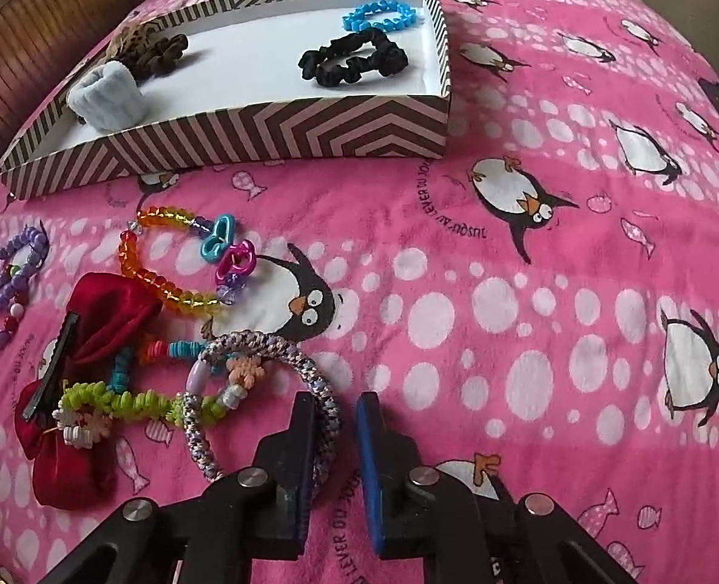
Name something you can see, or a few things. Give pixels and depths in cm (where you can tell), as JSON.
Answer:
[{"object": "braided bangle", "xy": [265, 359]}, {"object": "orange bead bracelet", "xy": [162, 268]}, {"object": "red bow clip", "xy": [83, 365], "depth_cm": 12.3}, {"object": "blue bracelet", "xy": [377, 16]}, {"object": "black scrunchie", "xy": [356, 59], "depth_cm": 19.3}, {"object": "green stretchy bracelet", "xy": [125, 401]}]

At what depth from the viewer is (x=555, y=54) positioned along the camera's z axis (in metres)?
0.224

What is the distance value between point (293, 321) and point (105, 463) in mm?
99

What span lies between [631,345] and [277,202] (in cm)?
16.7

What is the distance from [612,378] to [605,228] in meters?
0.071

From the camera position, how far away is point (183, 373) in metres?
0.133

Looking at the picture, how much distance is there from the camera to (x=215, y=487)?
0.070 meters

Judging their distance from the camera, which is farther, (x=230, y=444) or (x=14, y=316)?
(x=14, y=316)

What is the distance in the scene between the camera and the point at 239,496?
0.068 metres

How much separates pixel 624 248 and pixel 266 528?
0.175 meters

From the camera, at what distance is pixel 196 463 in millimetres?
110

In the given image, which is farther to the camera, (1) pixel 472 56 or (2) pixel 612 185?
(1) pixel 472 56

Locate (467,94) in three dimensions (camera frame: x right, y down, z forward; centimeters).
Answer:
(6.7, -12.0, 19.9)

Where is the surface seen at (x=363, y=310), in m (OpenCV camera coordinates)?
(0.001, 0.007, 0.140)

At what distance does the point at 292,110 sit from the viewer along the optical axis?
0.484 feet

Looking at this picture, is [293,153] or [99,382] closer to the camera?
[99,382]

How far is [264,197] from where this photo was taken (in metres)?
0.170

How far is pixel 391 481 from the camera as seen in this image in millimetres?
79
